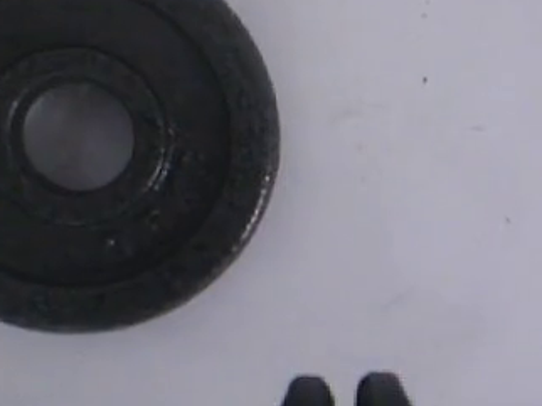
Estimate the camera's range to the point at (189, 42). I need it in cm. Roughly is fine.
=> 19 cm
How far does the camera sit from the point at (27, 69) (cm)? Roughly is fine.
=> 19 cm
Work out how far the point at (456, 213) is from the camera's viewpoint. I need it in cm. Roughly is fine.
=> 21 cm
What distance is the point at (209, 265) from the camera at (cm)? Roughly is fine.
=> 19 cm
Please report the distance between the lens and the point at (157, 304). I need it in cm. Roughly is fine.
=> 20 cm
